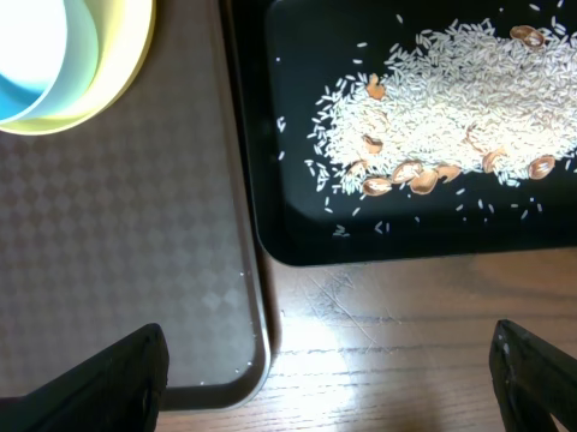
**From the wrist camera, does the black tray at pixel (304, 31) show up left or right of the gripper? Return JSON.**
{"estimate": "left"}

**TCP to the yellow plate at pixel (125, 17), side/vertical/depth components (millimeters)? Return JSON. Use signs: + is left and down and forward.**
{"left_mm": 137, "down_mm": -84, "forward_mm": 228}

**Before grasping, in my camera's picture, do I need to go up or down to point straight at the black tray at pixel (304, 31)? Return JSON.**
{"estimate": "up"}

**Moving forward 90 mm along where it's aimed, does the hand stay short of the black tray at pixel (304, 31)? Return JSON.**
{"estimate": true}

